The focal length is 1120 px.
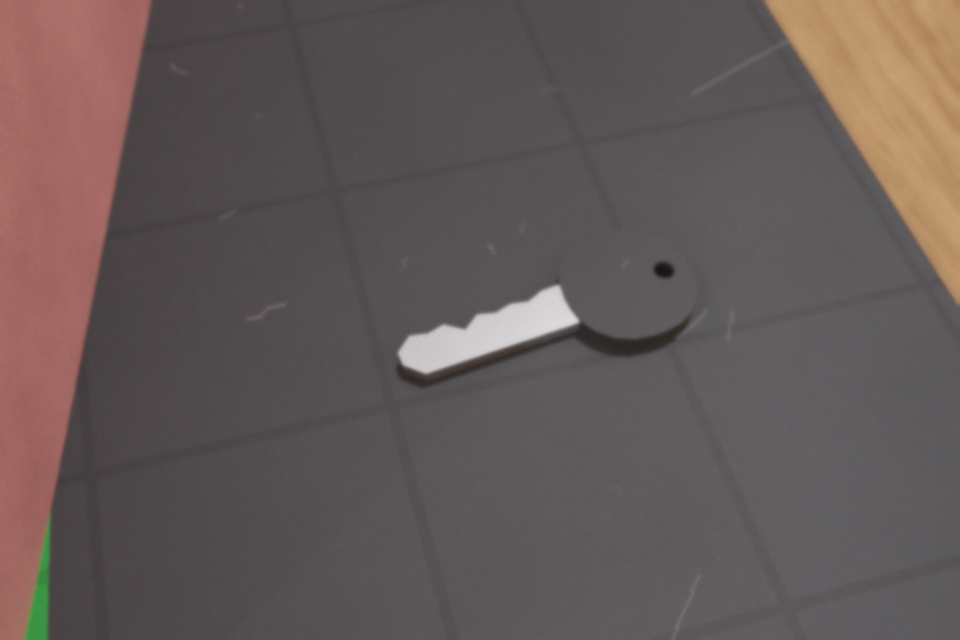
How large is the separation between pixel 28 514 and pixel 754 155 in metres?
0.150

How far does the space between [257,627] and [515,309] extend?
7.0 cm

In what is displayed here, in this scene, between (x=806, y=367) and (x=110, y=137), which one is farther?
(x=110, y=137)

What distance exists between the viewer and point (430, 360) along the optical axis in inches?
7.64

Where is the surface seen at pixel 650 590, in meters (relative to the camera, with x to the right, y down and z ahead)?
(0.026, 0.042, 0.174)

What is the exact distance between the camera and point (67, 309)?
191mm

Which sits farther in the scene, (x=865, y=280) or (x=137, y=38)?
(x=137, y=38)

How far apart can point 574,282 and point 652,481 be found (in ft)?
0.131

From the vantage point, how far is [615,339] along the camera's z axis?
0.197 m

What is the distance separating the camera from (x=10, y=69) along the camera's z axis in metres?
0.169

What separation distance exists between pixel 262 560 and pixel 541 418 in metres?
0.051

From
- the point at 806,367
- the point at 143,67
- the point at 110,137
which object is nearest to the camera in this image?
the point at 806,367

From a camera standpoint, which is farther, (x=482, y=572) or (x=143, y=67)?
(x=143, y=67)

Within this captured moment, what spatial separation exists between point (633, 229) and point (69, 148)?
102 millimetres

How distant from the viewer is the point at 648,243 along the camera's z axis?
0.685 ft

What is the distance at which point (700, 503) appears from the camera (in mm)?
182

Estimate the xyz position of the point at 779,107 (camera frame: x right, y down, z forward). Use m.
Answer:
(0.063, -0.044, 0.235)

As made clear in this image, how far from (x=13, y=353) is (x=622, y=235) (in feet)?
0.351

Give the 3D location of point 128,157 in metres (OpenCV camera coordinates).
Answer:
(-0.070, -0.033, 0.225)

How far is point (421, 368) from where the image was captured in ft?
0.633

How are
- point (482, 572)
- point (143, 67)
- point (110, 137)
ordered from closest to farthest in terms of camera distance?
1. point (482, 572)
2. point (110, 137)
3. point (143, 67)

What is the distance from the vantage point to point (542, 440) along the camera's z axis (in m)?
0.189

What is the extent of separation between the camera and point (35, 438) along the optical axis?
0.175 metres
